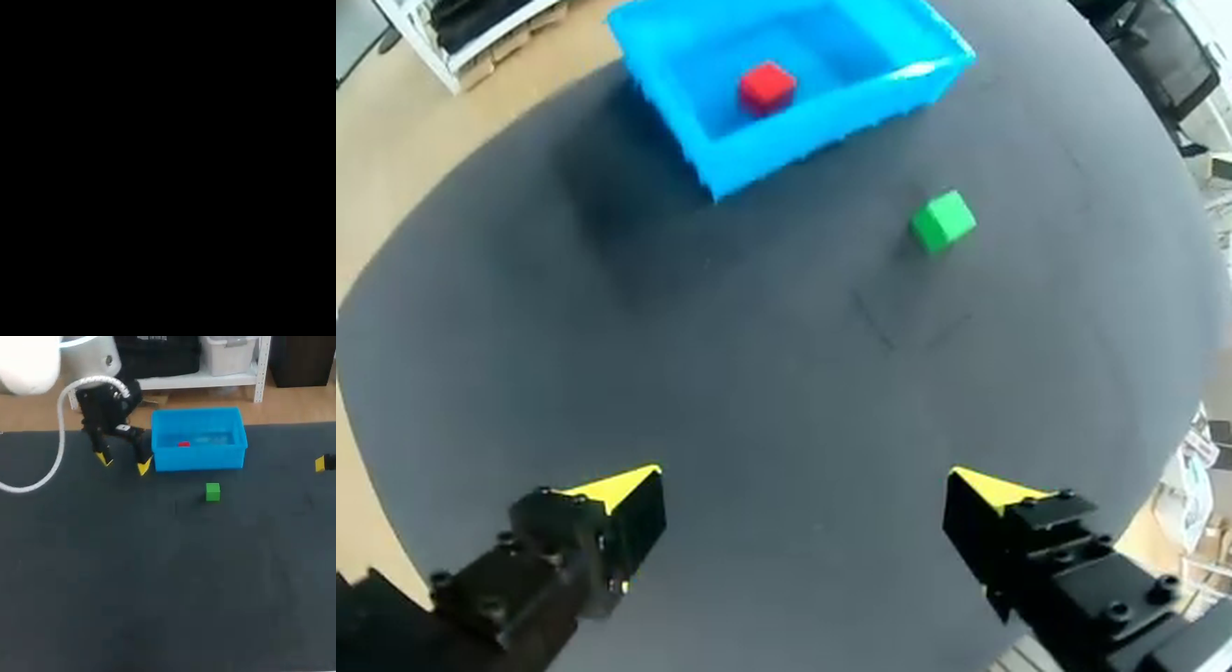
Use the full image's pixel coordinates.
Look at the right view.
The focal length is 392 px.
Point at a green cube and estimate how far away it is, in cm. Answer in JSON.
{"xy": [942, 221], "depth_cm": 24.5}
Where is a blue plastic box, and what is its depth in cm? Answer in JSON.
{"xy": [717, 146], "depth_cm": 18.5}
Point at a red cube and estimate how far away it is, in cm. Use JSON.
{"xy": [766, 86], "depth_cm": 23.3}
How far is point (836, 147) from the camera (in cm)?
27.0
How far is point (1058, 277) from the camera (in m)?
0.291
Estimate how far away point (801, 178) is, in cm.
26.4
